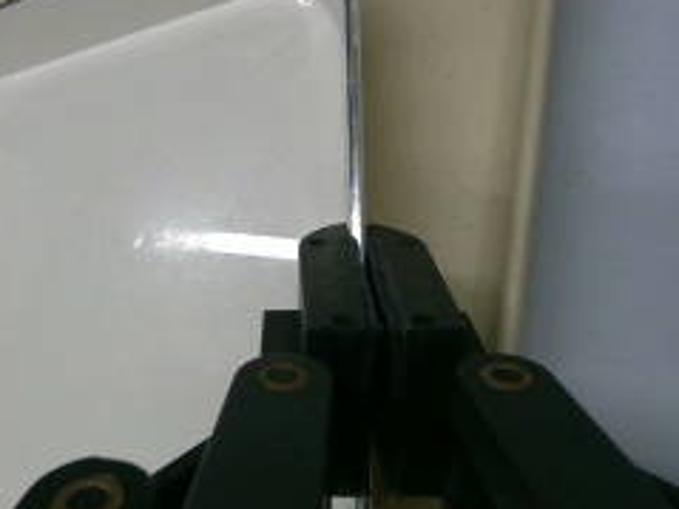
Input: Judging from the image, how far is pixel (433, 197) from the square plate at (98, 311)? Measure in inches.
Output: That's roughly 3.3 inches.
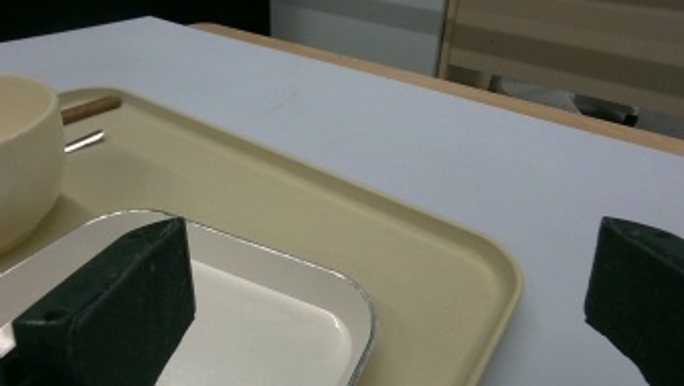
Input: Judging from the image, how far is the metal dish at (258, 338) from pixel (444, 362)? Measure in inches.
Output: That's roughly 3.0 inches.
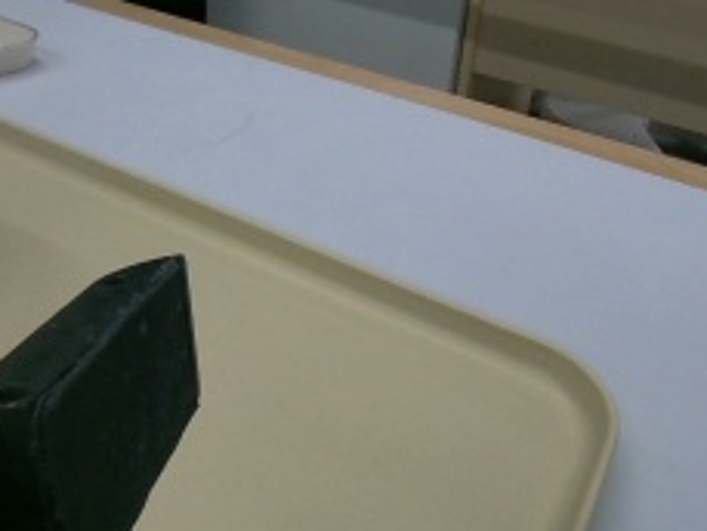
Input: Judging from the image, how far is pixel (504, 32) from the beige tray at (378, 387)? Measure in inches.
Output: That's roughly 53.3 inches.
